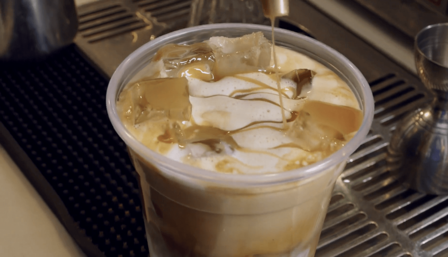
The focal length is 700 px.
I want the one farther from the camera, the plastic cup rim or the ice cube at (240, 54).
=> the ice cube
What's the depth of the pouring liquid stream in this frame, in m?
=> 0.261 m
Give me the depth of the point at (234, 77). In m, please.
=> 0.278 m
From this vantage point, how far off is the point at (98, 150), in m?
=> 0.360 m
what depth is the point at (150, 54) at
In m, please.
=> 0.291 m
How much is the distance from the pouring liquid stream at (277, 73) to the plastic cup rim at (239, 177), in m?
=> 0.052 m
I'm wondering how far the ice cube at (240, 54) is from the point at (150, 54). In m, please.
=> 0.038 m
